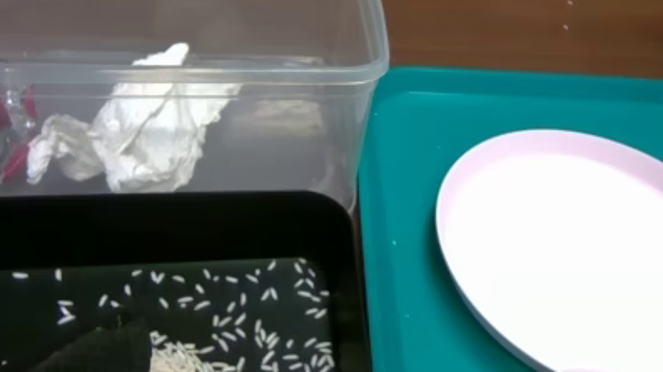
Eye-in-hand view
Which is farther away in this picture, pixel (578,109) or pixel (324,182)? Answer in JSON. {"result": "pixel (578,109)"}
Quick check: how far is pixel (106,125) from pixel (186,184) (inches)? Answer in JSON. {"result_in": 1.9}
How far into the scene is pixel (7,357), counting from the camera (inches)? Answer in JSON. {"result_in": 10.0}
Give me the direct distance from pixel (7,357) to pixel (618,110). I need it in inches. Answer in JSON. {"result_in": 16.5}
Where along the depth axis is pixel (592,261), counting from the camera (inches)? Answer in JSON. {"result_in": 11.7}
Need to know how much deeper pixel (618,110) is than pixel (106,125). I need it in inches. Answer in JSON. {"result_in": 5.8}
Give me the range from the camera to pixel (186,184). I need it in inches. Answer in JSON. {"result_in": 11.6}
